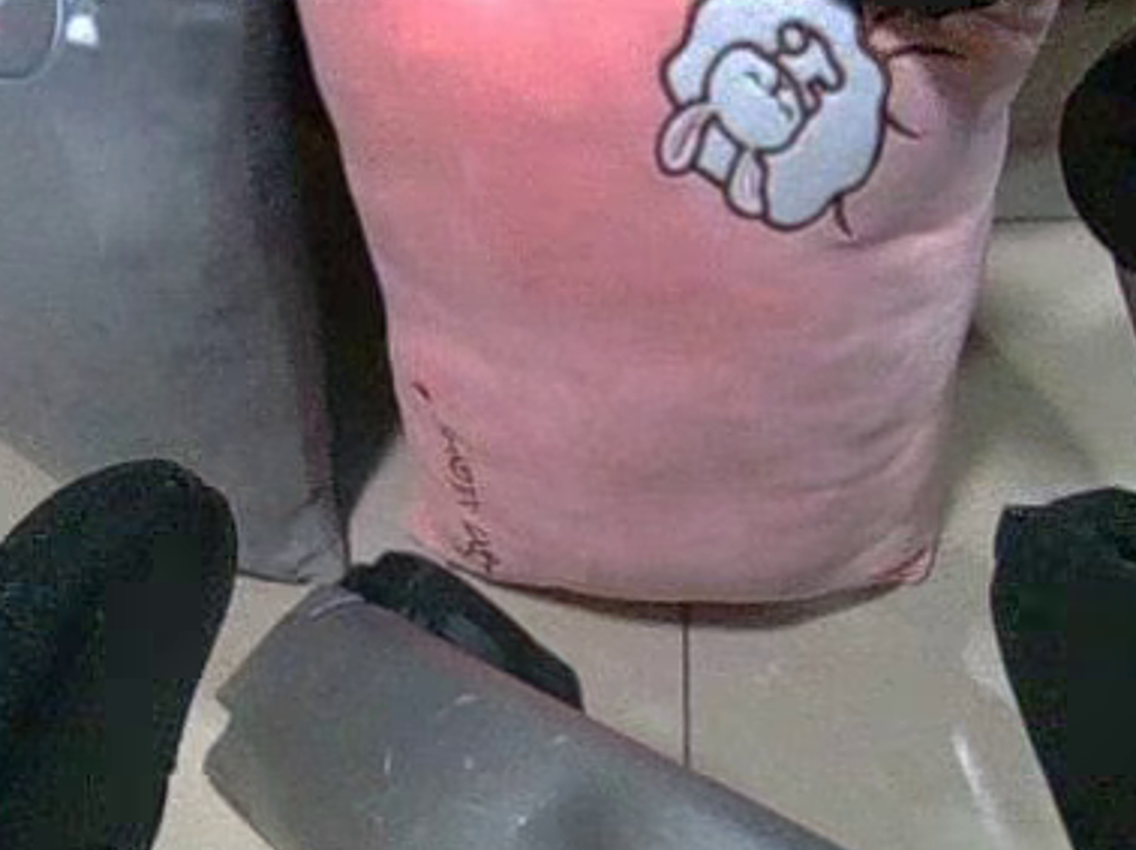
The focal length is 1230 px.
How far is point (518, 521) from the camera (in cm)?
58.2
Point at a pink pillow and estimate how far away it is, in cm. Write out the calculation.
Location: (674, 196)
Edges: (354, 182), (991, 195)
Apparent span = √((991 − 354)² + (195 − 182)²) = 637 px
Actual span ≈ 23.3 cm
Depth = focal length × actual span ÷ apparent span = 1230 × 23.3 ÷ 637 = 45.0 cm
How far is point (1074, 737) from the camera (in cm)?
9.0
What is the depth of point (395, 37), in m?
0.417
